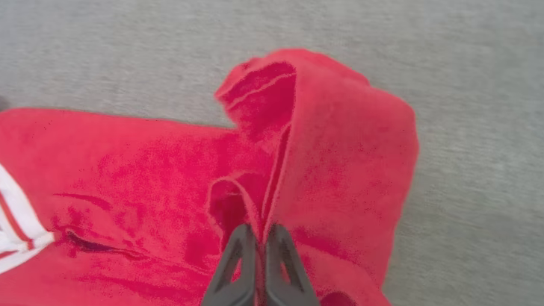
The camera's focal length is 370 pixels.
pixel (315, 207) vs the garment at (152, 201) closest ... Pixel (315, 207)
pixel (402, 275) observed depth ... 17.2 cm
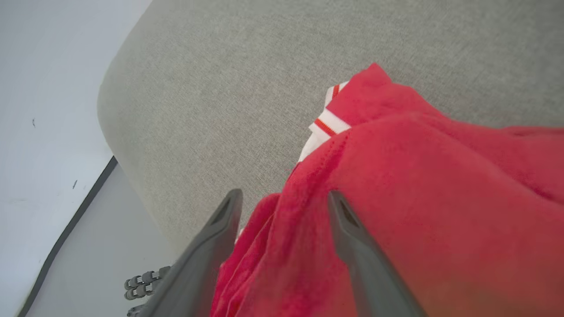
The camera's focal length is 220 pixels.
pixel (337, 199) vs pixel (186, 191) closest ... Pixel (337, 199)
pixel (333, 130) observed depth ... 12.2 cm
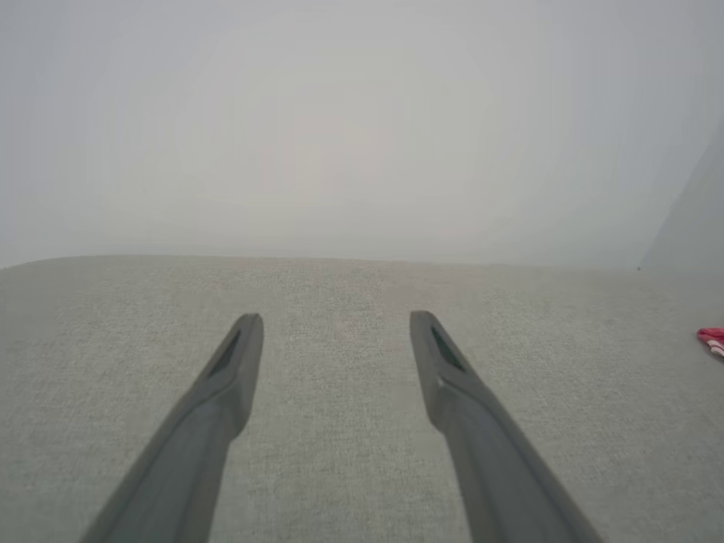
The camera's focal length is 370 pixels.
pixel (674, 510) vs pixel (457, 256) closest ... Pixel (674, 510)
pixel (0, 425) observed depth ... 19.6 cm
